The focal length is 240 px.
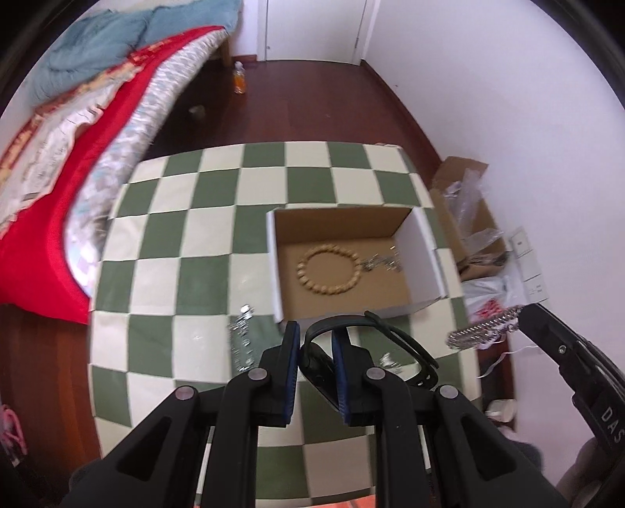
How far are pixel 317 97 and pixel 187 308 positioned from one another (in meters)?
1.522

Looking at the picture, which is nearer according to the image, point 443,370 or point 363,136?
point 443,370

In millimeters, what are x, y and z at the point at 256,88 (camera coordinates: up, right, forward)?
(1202, -394, 1275)

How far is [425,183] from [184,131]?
1305mm

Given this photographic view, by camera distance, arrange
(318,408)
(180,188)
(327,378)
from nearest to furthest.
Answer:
1. (327,378)
2. (318,408)
3. (180,188)

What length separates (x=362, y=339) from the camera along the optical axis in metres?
0.281

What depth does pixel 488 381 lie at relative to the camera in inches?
26.17

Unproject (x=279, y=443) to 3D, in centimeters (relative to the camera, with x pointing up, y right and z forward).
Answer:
(-20.6, -4.0, 21.9)

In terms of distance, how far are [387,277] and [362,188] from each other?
0.158 metres

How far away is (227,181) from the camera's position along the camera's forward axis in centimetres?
35.3

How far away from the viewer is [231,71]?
1.401 meters

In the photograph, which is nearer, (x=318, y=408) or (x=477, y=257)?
(x=318, y=408)

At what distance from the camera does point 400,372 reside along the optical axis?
26.7 centimetres

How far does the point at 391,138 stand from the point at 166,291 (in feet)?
4.372

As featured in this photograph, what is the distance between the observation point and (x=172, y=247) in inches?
11.75

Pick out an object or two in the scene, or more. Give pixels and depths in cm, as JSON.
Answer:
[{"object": "black strap watch", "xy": [374, 344], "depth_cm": 28.0}, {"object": "open cardboard box", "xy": [422, 250], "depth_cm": 27.0}]

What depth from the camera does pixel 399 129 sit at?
4.031ft

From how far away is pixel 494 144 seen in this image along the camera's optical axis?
2.164 feet
